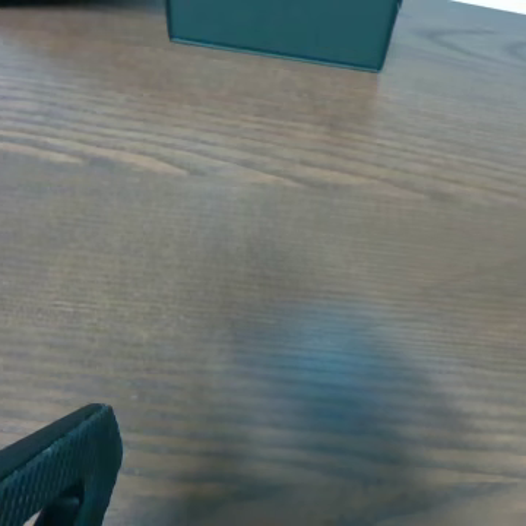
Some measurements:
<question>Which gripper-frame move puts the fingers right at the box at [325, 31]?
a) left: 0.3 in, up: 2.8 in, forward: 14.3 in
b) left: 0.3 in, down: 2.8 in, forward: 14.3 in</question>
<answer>a)</answer>
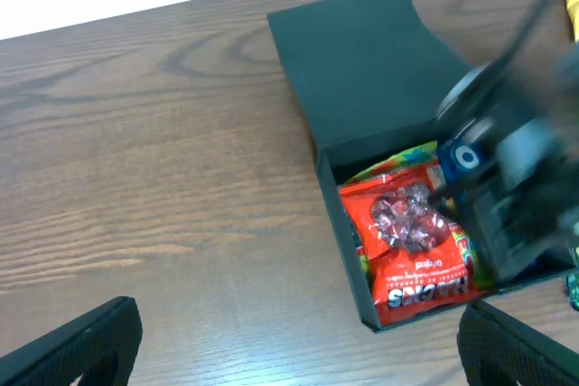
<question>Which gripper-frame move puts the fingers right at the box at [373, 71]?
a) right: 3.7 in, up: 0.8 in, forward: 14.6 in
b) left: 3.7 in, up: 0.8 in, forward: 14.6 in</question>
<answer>a)</answer>
